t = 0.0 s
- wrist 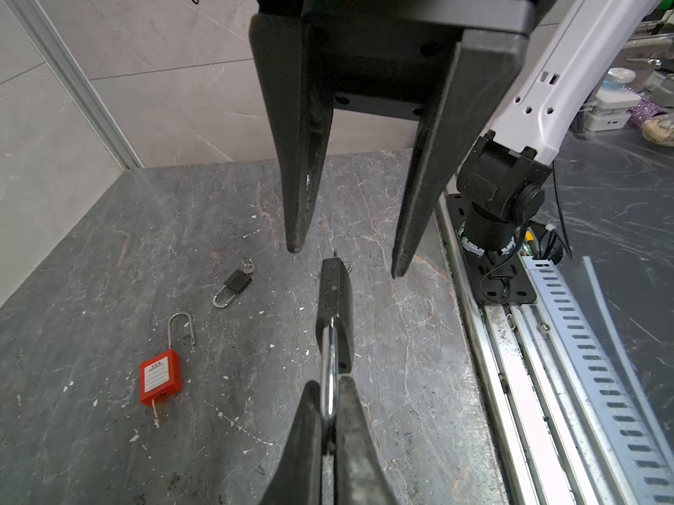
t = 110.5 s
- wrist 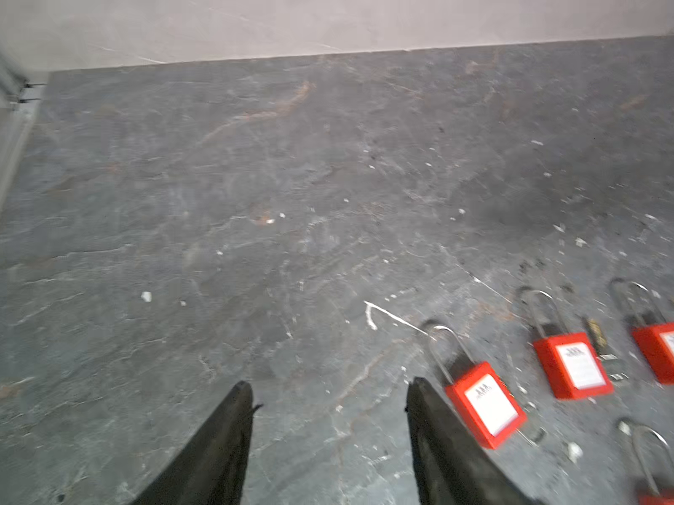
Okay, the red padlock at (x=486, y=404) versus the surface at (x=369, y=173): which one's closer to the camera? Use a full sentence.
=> When the red padlock at (x=486, y=404) and the surface at (x=369, y=173) are compared by distance to the camera, the closer is the red padlock at (x=486, y=404).
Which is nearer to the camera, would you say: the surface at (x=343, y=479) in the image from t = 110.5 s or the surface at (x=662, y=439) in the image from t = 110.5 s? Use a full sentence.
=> Of the two, the surface at (x=343, y=479) in the image from t = 110.5 s and the surface at (x=662, y=439) in the image from t = 110.5 s, the one nearest the camera is the surface at (x=343, y=479) in the image from t = 110.5 s.
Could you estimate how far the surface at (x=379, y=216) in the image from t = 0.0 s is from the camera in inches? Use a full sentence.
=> The image puts the surface at (x=379, y=216) in the image from t = 0.0 s at a depth of 19 in.
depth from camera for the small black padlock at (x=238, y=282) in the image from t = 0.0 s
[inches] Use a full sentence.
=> Relative to the camera, the small black padlock at (x=238, y=282) in the image from t = 0.0 s sits at a depth of 16 in.
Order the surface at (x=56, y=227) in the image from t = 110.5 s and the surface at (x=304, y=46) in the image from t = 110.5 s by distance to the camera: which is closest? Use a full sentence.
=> Comparing the surface at (x=56, y=227) in the image from t = 110.5 s with the surface at (x=304, y=46) in the image from t = 110.5 s, the nearer to the camera is the surface at (x=56, y=227) in the image from t = 110.5 s.
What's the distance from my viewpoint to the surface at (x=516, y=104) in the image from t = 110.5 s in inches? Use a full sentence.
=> The depth of the surface at (x=516, y=104) in the image from t = 110.5 s is 16 in.
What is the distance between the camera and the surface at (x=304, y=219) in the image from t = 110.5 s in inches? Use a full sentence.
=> The camera sees the surface at (x=304, y=219) in the image from t = 110.5 s at a depth of 12 in.
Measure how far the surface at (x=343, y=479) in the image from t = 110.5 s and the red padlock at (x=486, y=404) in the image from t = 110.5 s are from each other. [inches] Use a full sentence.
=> From the surface at (x=343, y=479) in the image from t = 110.5 s to the red padlock at (x=486, y=404) in the image from t = 110.5 s it is 5 in.
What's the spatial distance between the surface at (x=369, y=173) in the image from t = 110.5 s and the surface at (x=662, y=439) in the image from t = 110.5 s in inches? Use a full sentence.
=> A string stretched from the surface at (x=369, y=173) in the image from t = 110.5 s to the surface at (x=662, y=439) in the image from t = 110.5 s would measure 13 in.
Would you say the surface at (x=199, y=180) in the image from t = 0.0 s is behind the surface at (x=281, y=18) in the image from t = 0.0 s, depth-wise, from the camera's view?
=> yes
